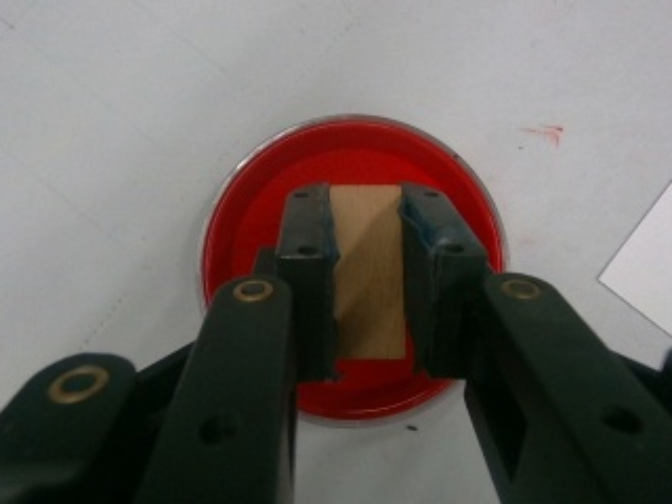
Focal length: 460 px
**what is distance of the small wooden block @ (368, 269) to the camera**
About 3.6 inches.

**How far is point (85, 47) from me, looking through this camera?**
I'd estimate 5.4 inches.

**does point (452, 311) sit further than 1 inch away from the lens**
yes

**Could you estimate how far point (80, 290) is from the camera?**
About 5.2 inches from the camera.

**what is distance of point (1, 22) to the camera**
Around 5.5 inches.

